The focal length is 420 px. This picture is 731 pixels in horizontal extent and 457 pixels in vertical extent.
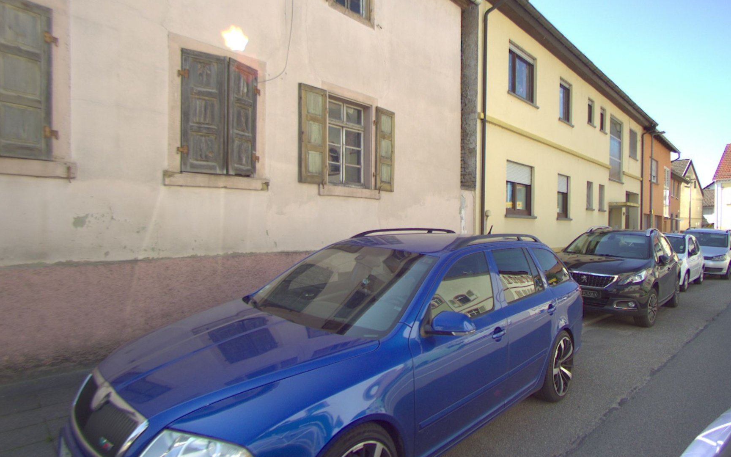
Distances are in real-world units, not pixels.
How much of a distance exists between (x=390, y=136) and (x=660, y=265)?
4992 mm

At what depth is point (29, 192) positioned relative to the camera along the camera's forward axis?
12.9 feet

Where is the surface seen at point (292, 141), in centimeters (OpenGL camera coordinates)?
(-104, 118, -599)

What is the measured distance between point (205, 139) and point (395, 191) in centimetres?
358

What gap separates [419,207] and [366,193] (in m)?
1.52

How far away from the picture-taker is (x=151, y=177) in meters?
4.69

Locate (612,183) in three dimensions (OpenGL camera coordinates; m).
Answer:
(10.20, 1.80, -17.15)

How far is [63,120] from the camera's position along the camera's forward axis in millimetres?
4120

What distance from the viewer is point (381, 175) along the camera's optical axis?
23.8 ft

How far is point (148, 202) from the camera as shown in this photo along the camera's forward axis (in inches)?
184

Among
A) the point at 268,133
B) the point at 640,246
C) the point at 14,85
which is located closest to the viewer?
the point at 14,85

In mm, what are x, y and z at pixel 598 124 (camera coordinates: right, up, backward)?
(8863, 3807, -15775)

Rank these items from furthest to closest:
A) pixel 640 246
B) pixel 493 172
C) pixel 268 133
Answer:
1. pixel 493 172
2. pixel 640 246
3. pixel 268 133

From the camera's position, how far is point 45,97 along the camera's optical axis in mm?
3956

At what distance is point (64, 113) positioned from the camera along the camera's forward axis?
411cm

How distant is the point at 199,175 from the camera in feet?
16.4

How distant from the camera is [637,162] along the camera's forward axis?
20128 millimetres

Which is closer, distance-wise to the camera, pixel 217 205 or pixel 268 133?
pixel 217 205

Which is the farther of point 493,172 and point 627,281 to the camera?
point 493,172

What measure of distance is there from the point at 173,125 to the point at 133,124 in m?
0.42

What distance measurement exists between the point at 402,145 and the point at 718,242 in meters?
13.5

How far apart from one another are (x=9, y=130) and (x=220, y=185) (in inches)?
79.1

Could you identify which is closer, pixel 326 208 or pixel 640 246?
pixel 326 208
